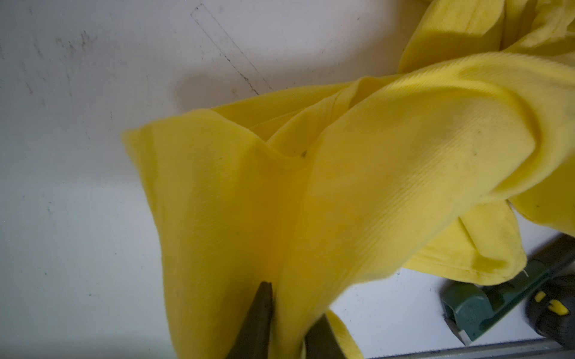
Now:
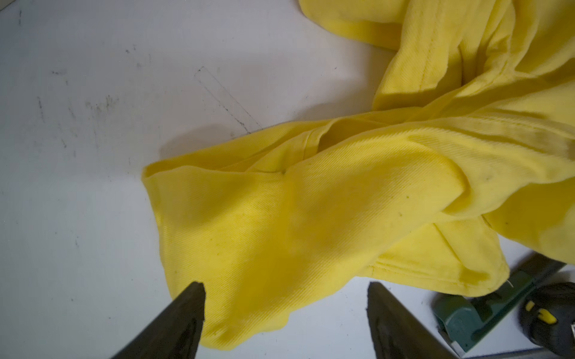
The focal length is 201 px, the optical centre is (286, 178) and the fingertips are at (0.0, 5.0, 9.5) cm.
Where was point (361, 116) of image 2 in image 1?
[388, 78]
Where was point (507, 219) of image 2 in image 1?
[538, 202]
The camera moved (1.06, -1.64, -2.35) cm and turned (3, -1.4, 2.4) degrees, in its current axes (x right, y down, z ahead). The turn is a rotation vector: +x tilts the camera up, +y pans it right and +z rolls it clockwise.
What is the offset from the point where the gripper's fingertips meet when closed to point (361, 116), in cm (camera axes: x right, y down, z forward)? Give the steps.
Match in image 1: (388, 78)
Lens distortion: small
Corrected for the turn = (388, 78) rotated by (-3, 1.4, -2.4) degrees = (388, 85)
Parallax in y = 85 - 116 = -31 px
Pixels from centre = 85 - 178 = -93 px
Depth = (focal length * move down - pixels from centre * move ahead) / parallax = (201 * (-1.64) - (-93) * (-2.35)) / (-31) = (-329.64 - 218.55) / (-31) = -548.19 / (-31) = 17.7 cm
Right of the camera: about 6.6 cm
Down from the camera: about -5.1 cm
Offset = (right, down, depth) - fingertips = (6.6, -5.1, 17.7) - (0.0, 5.0, 9.5) = (6.6, -10.1, 8.2) cm
Between the fingers? no
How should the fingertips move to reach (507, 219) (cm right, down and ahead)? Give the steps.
Match in image 1: (538, 202)
Lens distortion: small
Corrected for the turn = (538, 202) rotated by (-3, 1.4, -2.4) degrees = (554, 203)
Parallax in x = 554 - 507 = 47 px
Pixels from centre = 554 - 286 = 268 px
Depth = (focal length * move right - pixels from centre * move ahead) / parallax = (201 * 1.06 - 268 * (-2.35)) / 47 = (213.06 - (-629.8)) / 47 = 842.86 / 47 = 17.9 cm
Right of the camera: about 19.7 cm
Down from the camera: about 3.4 cm
Offset = (right, down, depth) - fingertips = (19.7, 3.4, 17.9) - (0.0, 5.0, 9.5) = (19.7, -1.6, 8.4) cm
Between the fingers? no
